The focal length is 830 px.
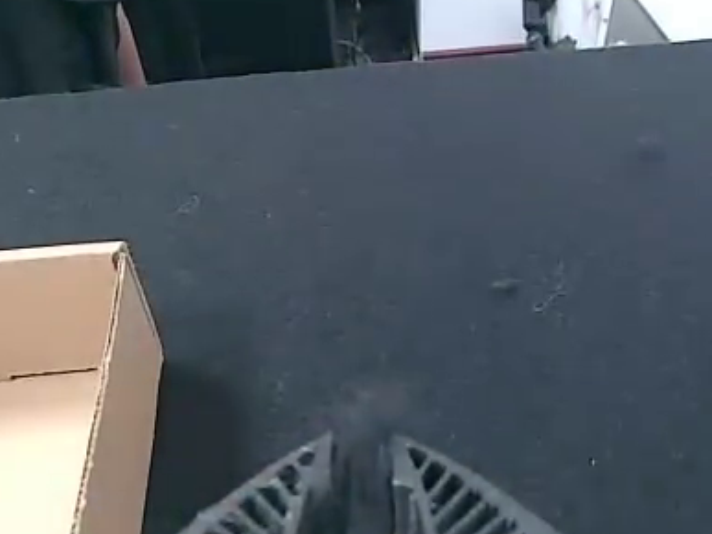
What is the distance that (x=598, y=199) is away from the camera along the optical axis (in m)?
0.325

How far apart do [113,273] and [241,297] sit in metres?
0.065

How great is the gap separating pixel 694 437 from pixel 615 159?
0.137 m

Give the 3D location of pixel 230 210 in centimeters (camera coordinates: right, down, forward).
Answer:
(-5.0, -2.2, 34.2)

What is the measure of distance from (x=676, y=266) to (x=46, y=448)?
0.721ft

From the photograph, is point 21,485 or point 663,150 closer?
point 21,485

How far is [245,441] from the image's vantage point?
0.260 metres

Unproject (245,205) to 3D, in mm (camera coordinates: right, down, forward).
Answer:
(-44, -25, 344)

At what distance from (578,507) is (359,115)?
0.696 feet

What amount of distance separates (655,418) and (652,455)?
14 millimetres

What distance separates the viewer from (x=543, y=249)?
0.308 m

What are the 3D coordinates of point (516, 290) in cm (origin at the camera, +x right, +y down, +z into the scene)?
(5.7, 0.8, 29.5)

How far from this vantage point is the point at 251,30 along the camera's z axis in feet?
3.729

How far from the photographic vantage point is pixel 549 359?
10.64 inches

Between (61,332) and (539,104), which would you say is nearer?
(61,332)

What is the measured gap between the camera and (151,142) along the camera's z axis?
1.252 feet

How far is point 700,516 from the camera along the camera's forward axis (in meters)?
0.225

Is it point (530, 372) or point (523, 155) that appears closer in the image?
point (530, 372)

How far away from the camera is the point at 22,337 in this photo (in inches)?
10.58

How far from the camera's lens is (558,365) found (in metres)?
0.269
